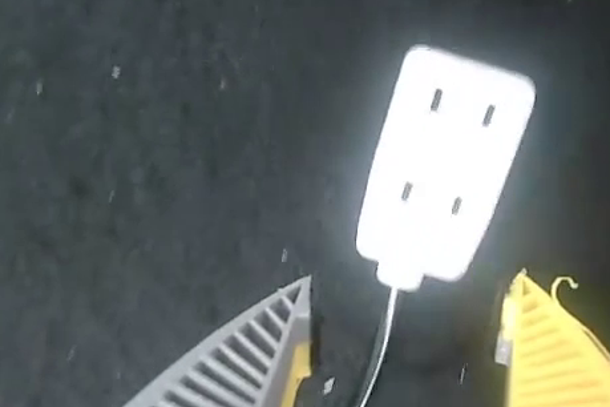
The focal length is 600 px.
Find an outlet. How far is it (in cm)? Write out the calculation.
Position in the image: (444, 172)
Opposite edges: (403, 290), (475, 62)
Size in the image = √((475 - 403)² + (290 - 62)²) = 239 px
True size ≈ 6.3 cm
Depth = focal length × true size / size in the image = 600 × 6.3 / 239 = 15.8 cm
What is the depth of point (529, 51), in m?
0.154
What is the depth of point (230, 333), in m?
0.102
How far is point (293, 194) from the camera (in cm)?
16.0
